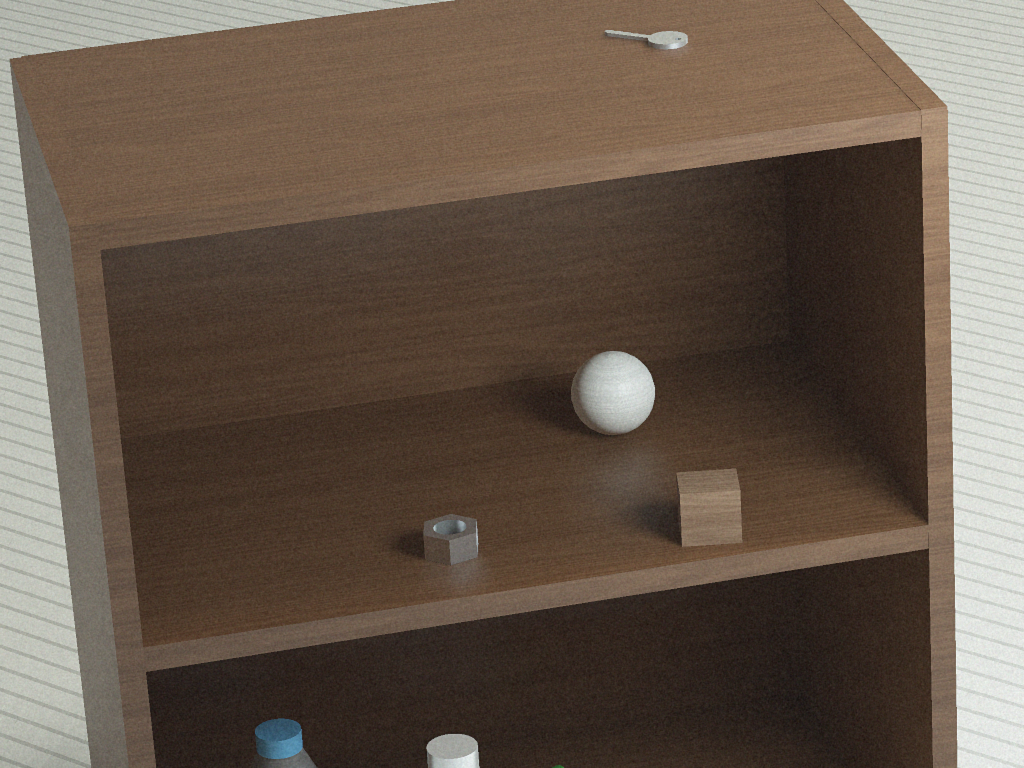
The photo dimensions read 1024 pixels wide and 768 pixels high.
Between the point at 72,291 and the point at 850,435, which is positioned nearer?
the point at 72,291

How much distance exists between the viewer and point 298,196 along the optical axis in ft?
7.511

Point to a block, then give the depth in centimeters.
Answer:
[709,507], 244.8 centimeters

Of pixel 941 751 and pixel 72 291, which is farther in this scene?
pixel 941 751

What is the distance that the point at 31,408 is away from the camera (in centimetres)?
340.6

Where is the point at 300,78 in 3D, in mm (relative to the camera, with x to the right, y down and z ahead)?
(-129, -187, 2469)

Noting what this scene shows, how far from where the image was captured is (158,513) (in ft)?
8.346

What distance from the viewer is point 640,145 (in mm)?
2330

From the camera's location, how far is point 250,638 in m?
2.392

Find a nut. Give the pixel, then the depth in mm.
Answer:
(450,539), 2447 mm

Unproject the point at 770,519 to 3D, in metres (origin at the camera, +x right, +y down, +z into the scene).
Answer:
(0.159, 0.083, 2.485)

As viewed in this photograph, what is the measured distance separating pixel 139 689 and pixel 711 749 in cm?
53.1

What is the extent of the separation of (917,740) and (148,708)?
503mm

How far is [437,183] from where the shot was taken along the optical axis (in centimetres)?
230.5

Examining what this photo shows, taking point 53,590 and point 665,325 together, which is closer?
point 665,325

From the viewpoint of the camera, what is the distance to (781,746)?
9.096 feet

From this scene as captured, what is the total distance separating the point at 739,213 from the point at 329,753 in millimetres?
469

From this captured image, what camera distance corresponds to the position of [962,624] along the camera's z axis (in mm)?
2954

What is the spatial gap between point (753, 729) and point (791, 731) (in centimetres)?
2.7
